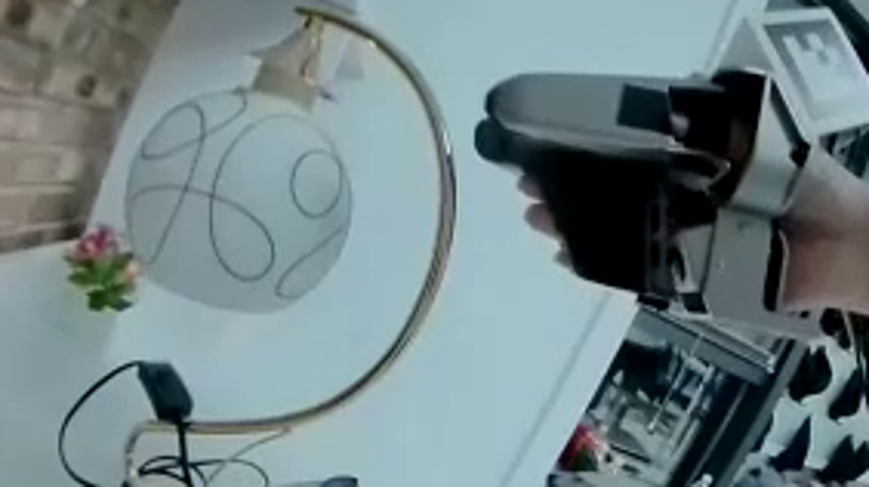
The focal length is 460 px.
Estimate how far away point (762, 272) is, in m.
0.180
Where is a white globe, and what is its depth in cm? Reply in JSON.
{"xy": [238, 189], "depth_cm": 20.6}
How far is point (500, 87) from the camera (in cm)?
20.1
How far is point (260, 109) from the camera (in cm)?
22.4
